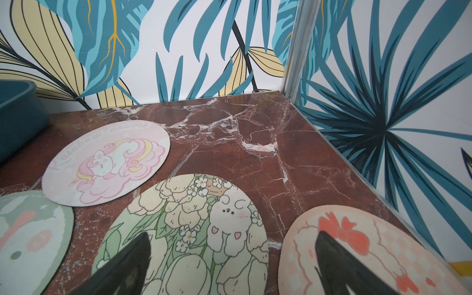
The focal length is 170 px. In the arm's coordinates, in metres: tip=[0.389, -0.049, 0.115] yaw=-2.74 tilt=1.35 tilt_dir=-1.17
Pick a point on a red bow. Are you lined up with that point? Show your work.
Red bow: at (359, 241)
Spot straight below the gripper: (230, 288)
Gap right in the picture ≈ 0.147 m
Gap up in the picture ≈ 0.042 m
Picture right, in the arm's axes = (cos(yaw), sin(yaw)) = (cos(-2.74), sin(-2.74)) = (-0.920, -0.391)
Picture up, in the arm's axes = (-sin(yaw), cos(yaw)) = (0.391, -0.920)
Move = gap right * picture right + gap up * picture up = 0.147 * (-0.920, -0.391) + 0.042 * (0.391, -0.920) = (-0.119, -0.096) m
Target = tip + move = (0.389, -0.049) + (-0.119, -0.096) = (0.270, -0.145) m
Length of the move = sqrt((-0.119)^2 + (-0.096)^2) = 0.153 m
Lined up (within 0.02 m)? 0.153 >= 0.02, so no
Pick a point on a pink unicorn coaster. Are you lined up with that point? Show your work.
Pink unicorn coaster: at (107, 166)
Spot straight below the gripper: (230, 288)
Gap right in the picture ≈ -0.196 m
Gap up in the picture ≈ 0.139 m
Picture right, in the arm's axes = (cos(yaw), sin(yaw)) = (cos(-2.74), sin(-2.74)) = (-0.920, -0.391)
Picture up, in the arm's axes = (-sin(yaw), cos(yaw)) = (0.391, -0.920)
Move = gap right * picture right + gap up * picture up = -0.196 * (-0.920, -0.391) + 0.139 * (0.391, -0.920) = (0.235, -0.051) m
Target = tip + move = (0.389, -0.049) + (0.235, -0.051) = (0.624, -0.100) m
Length of the move = sqrt(0.235^2 + (-0.051)^2) = 0.240 m
Lined up (within 0.02 m)? 0.240 >= 0.02, so no
